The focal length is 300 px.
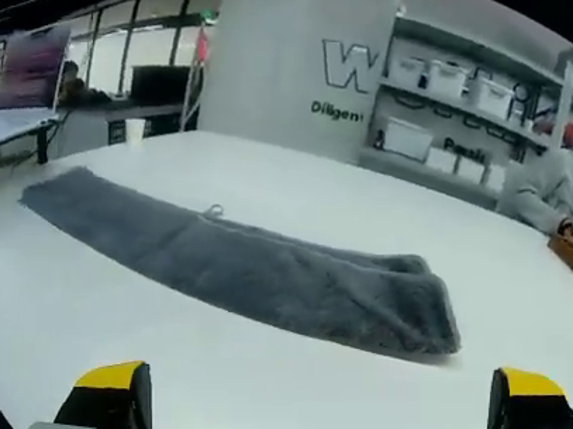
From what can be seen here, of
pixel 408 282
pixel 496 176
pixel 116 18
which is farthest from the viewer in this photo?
pixel 116 18

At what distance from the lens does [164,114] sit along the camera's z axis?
8.585 feet

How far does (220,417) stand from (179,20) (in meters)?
4.227

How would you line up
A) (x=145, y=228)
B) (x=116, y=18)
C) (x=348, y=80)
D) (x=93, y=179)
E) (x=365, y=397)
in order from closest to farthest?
1. (x=365, y=397)
2. (x=145, y=228)
3. (x=93, y=179)
4. (x=348, y=80)
5. (x=116, y=18)

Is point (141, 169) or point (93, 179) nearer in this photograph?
point (93, 179)

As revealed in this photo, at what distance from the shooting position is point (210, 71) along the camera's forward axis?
2.680m

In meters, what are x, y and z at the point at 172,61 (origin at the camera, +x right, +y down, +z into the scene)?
(-1.507, -2.005, 3.316)

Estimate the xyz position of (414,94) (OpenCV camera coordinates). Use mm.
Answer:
(1116, -1090, 2337)

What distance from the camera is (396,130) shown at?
216.0cm

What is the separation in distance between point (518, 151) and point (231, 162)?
8.844 ft

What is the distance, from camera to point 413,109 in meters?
2.380

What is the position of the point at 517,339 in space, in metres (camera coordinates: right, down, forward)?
(0.313, 0.167, 0.289)

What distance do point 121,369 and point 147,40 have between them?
4532 mm

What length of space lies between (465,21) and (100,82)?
16.154ft

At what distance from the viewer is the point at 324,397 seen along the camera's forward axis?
20.8 cm

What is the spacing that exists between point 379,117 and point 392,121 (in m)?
0.331

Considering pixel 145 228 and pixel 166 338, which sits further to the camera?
pixel 145 228

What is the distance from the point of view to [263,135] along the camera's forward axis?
285.5 cm

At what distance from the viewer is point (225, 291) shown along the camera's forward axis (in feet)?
0.998

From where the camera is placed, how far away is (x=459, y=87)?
170.0 cm

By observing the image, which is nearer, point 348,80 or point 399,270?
point 399,270

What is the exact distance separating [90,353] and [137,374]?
16.9 centimetres

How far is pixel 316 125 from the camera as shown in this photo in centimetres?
270.9
